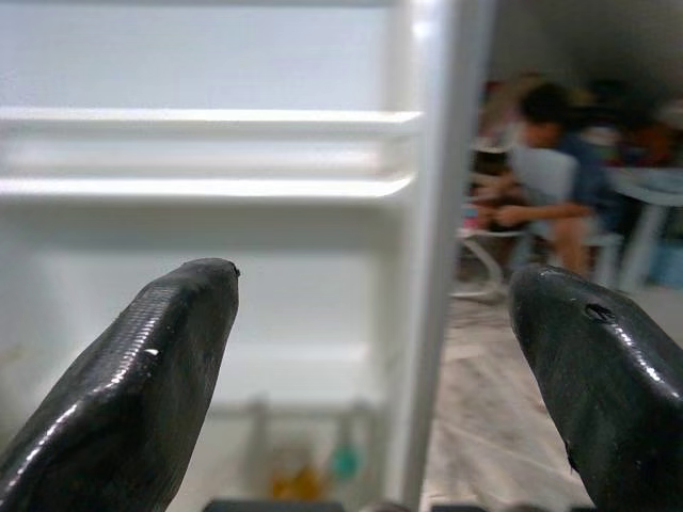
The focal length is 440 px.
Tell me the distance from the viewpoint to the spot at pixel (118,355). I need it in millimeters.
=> 60 mm
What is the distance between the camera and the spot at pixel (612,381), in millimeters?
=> 66 mm
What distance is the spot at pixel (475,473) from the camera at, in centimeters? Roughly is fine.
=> 93 cm
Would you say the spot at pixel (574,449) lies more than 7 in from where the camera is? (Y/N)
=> N
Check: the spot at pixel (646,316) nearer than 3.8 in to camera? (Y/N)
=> Y
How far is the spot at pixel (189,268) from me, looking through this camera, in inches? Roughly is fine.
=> 3 in
